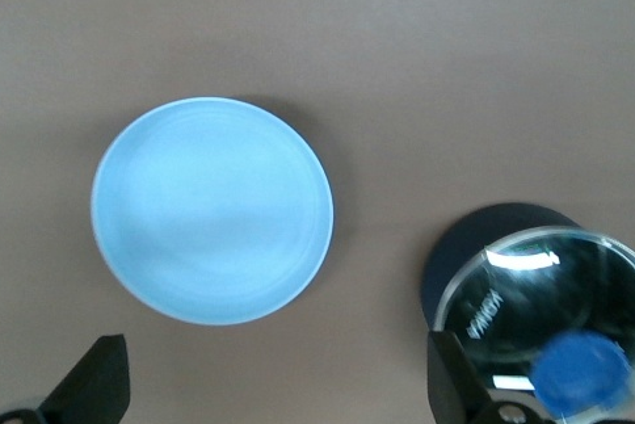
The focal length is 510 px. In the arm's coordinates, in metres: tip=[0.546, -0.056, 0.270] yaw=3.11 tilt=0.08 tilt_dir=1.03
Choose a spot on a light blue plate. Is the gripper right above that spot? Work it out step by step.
Light blue plate: pixel (213, 214)
Spot straight below the gripper: (307, 170)
Offset right in the image ≈ -0.083 m
Offset up in the image ≈ -0.041 m
Image right, in the arm's axes = (cos(yaw), sin(yaw)) = (cos(3.11), sin(3.11)) = (-1.000, 0.032)
Image up, in the arm's axes = (-sin(yaw), cos(yaw)) = (-0.032, -1.000)
Move = offset right · image right + offset up · image up = -0.083 · (-1.000, 0.032) + (-0.041) · (-0.032, -1.000) = (0.084, 0.038) m
Target = tip + move = (0.546, -0.056) + (0.084, 0.038) = (0.630, -0.018) m
Length of the move = √(0.084² + 0.038²) = 0.092 m
Lined up (within 0.02 m)? 0.092 ≥ 0.02, so no
